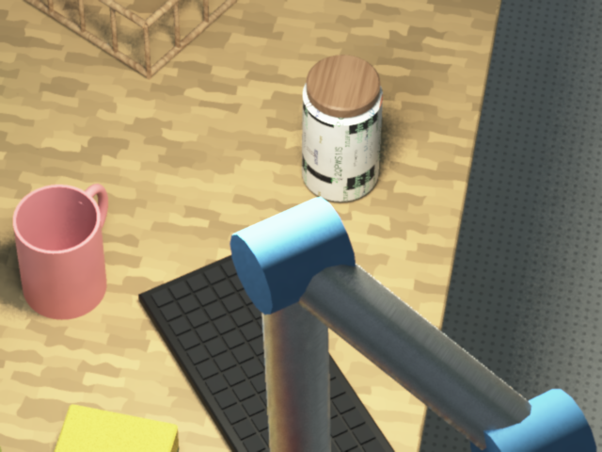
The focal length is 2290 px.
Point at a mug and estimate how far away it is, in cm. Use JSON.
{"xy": [62, 228], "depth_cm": 223.7}
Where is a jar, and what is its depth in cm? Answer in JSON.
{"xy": [341, 127], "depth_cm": 221.6}
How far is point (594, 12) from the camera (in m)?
3.326
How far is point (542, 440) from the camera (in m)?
1.627
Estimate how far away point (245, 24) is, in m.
2.461
